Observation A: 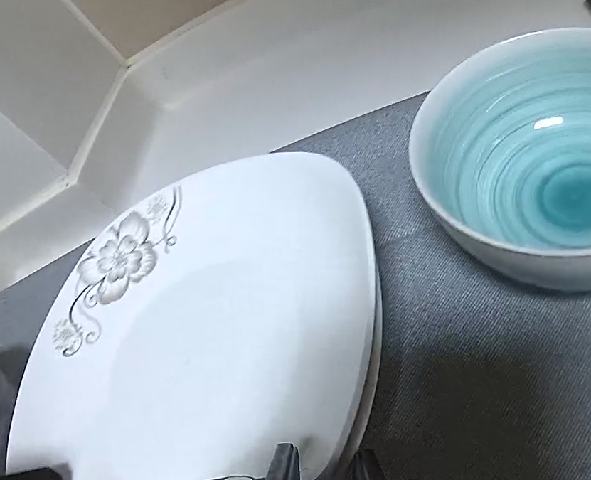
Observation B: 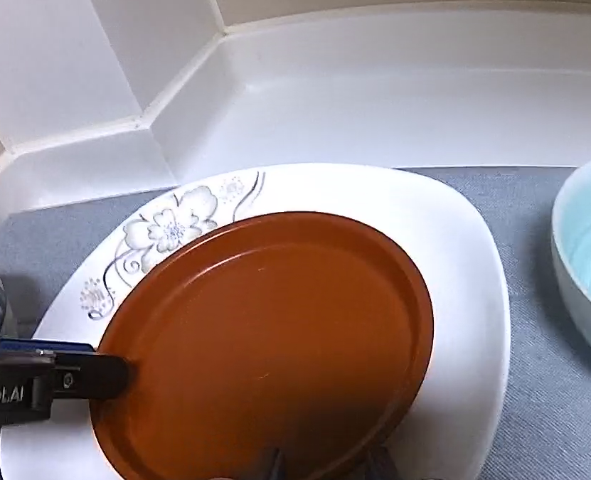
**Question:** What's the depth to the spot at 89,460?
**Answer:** 192 millimetres

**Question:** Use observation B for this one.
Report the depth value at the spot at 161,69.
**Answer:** 359 millimetres

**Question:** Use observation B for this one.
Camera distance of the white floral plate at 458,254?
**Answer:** 206 millimetres

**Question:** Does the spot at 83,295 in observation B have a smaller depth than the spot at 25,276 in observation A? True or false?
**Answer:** True

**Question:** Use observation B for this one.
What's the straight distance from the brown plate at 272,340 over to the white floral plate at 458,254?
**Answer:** 81 millimetres

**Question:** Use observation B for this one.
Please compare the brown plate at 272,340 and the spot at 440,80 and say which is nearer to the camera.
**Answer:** The brown plate at 272,340

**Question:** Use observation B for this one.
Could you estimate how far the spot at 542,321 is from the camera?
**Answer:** 210 millimetres

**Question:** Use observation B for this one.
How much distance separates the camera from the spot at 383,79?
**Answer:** 403 millimetres

